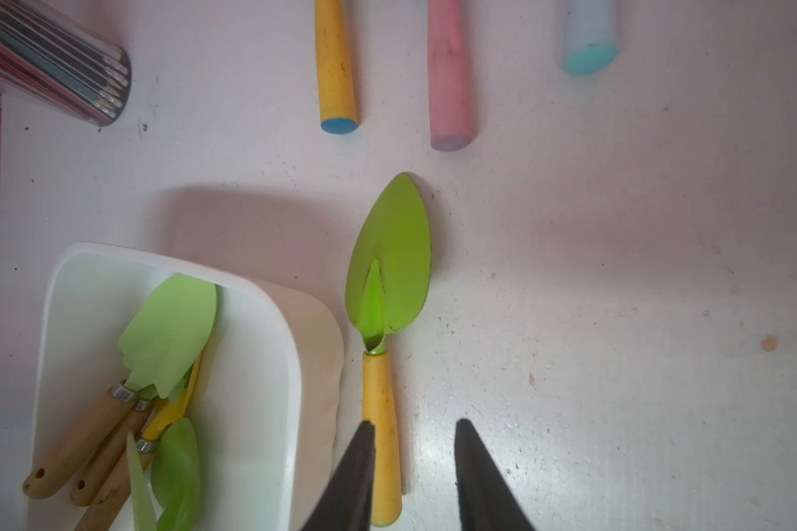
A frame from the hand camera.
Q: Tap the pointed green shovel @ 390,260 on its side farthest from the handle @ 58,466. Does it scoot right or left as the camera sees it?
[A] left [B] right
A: [A]
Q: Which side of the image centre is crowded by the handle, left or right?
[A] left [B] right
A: [A]
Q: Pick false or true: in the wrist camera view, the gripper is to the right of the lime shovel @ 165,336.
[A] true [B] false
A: [A]
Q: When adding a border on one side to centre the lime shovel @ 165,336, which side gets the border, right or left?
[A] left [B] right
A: [A]
